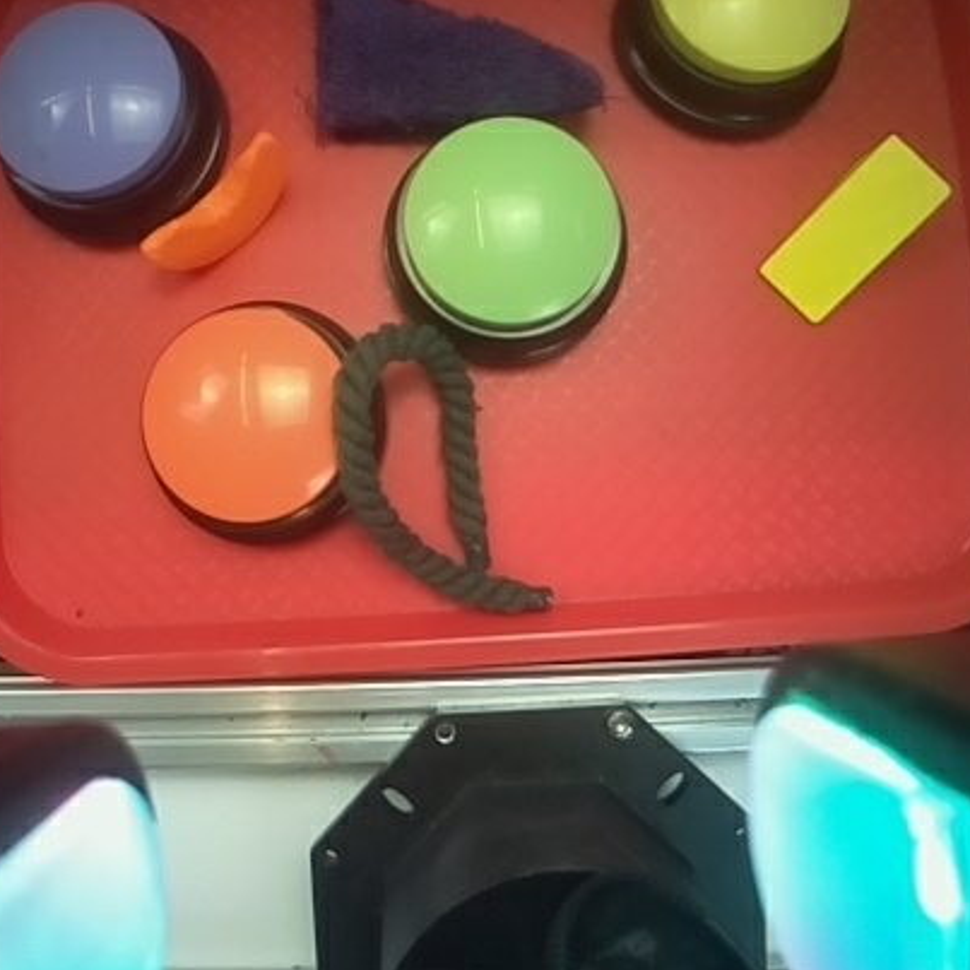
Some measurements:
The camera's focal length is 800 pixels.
Input: Find the true width of the green button.
a. 3 cm b. 12 cm c. 8 cm d. 5 cm
Output: c
Input: How far off is the green button from whoever took this picture?
a. 53 cm b. 26 cm
Output: b
Input: Depth of the red tray from the viewer?
a. 15 cm b. 29 cm
Output: b
